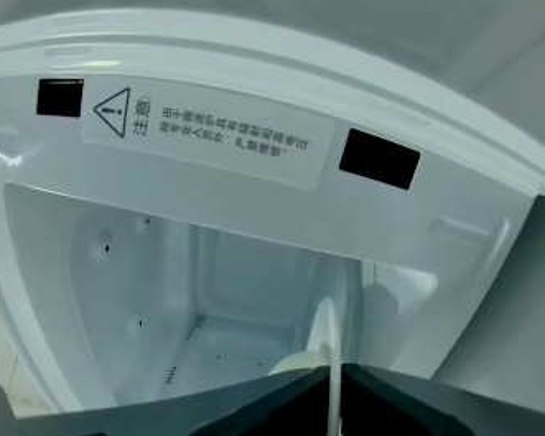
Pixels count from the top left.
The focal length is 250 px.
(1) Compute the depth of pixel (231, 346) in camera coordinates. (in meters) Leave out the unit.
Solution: 0.373
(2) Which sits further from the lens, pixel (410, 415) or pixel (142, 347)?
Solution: pixel (142, 347)
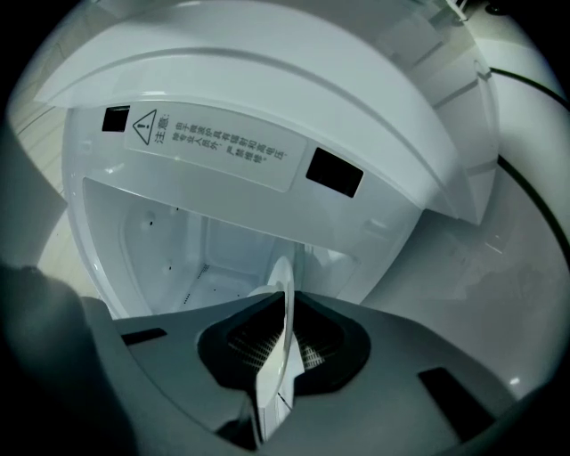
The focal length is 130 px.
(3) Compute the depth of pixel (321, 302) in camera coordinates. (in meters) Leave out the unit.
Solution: 0.080
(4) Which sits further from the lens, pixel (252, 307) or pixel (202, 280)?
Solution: pixel (202, 280)
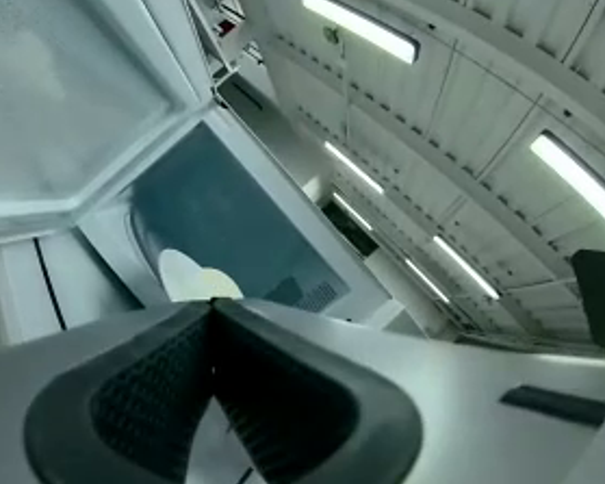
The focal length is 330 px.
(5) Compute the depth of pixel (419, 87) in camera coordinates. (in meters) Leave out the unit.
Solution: 3.003
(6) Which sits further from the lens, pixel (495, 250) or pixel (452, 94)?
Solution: pixel (495, 250)
